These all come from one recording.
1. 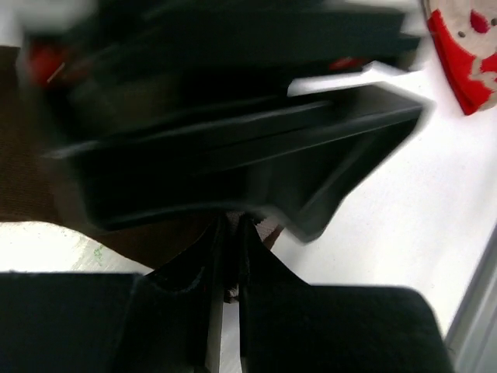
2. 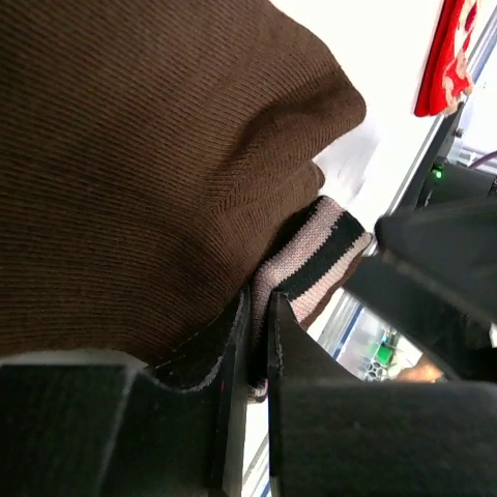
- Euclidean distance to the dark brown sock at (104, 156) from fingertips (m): 0.083
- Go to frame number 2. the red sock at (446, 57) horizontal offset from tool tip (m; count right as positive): 0.114
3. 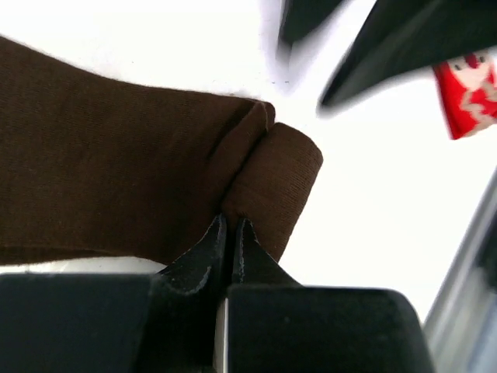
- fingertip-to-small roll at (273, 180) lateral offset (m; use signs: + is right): 0.019
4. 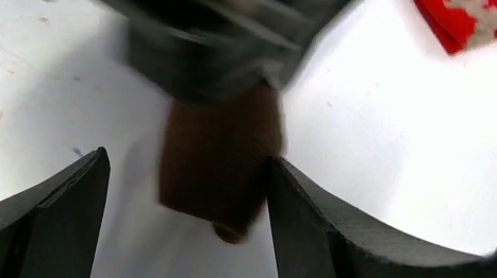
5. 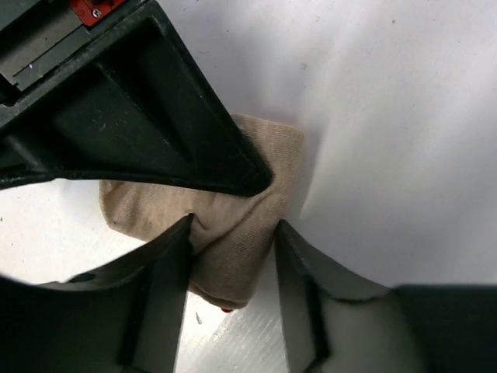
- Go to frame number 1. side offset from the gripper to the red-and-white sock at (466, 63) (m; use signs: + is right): 0.170
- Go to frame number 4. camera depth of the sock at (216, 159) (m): 0.139
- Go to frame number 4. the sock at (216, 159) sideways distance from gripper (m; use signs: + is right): 0.010
